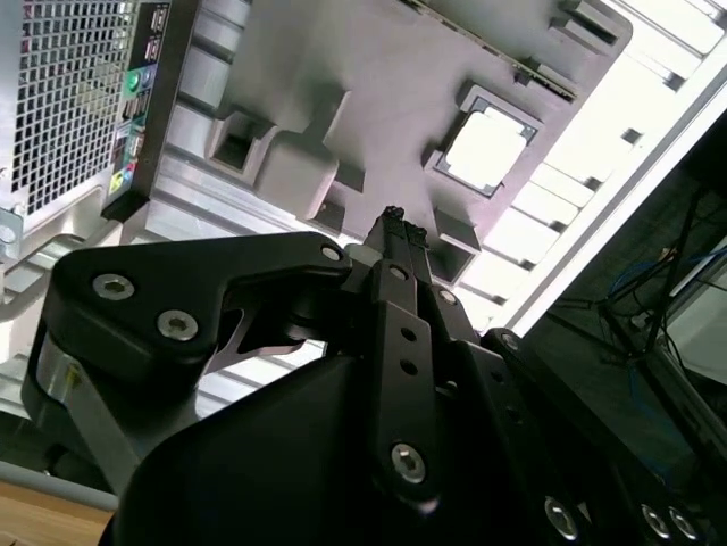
range to the spot at 577,64: 28.3 centimeters
the spot at 434,156/the spot at 536,299 closer to camera: the spot at 434,156
the spot at 657,348 farther than the spot at 245,503 by: 100.7 centimeters
closer to camera (the spot at 38,109 vs the spot at 448,226): the spot at 38,109
